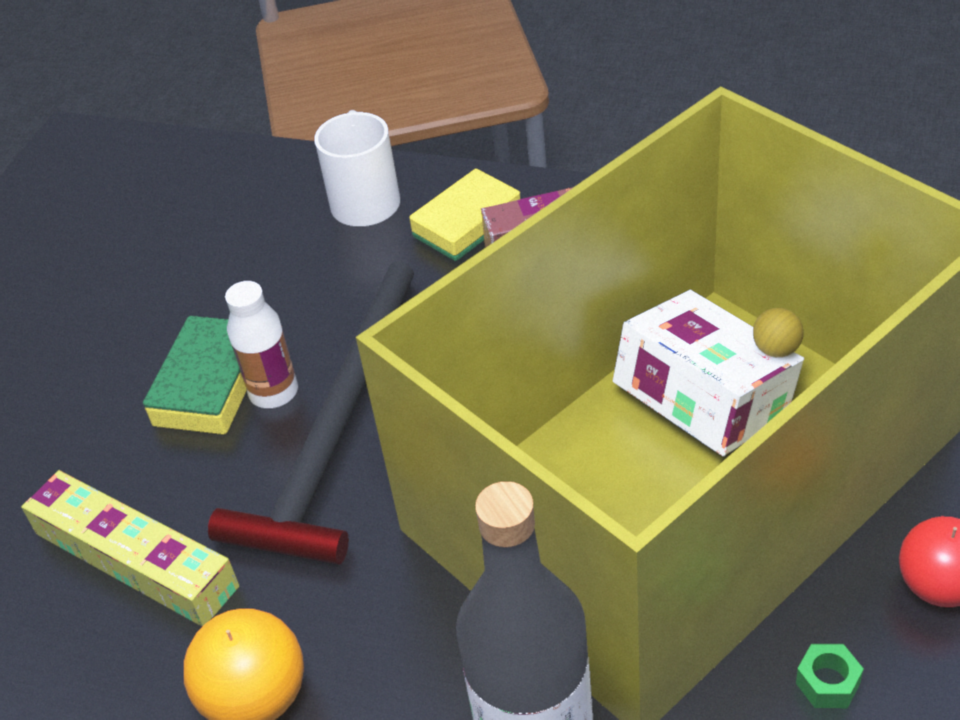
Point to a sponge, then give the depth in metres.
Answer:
[460, 214], 1.291 metres

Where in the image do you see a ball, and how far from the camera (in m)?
[778, 332], 1.041 m

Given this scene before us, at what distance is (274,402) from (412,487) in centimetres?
22.8

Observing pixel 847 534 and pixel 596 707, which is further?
pixel 847 534

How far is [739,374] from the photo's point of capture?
104.4 cm

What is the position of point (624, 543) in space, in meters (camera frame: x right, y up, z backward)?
(0.084, -0.106, -0.770)

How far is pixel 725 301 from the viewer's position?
1206 mm

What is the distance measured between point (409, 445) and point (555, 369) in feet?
0.632

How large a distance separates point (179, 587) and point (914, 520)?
22.21 inches

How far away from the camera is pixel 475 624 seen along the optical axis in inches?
29.66

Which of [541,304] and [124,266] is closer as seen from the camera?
[541,304]

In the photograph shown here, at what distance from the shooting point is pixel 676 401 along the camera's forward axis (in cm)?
107.4

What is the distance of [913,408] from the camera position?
38.35 inches

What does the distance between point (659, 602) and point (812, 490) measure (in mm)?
159

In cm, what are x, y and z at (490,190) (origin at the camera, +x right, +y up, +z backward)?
(1.0, 16.7, -131.2)

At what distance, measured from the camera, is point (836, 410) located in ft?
2.854

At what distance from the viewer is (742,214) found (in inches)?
44.25

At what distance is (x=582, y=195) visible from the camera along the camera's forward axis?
997mm

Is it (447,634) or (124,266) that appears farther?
(124,266)
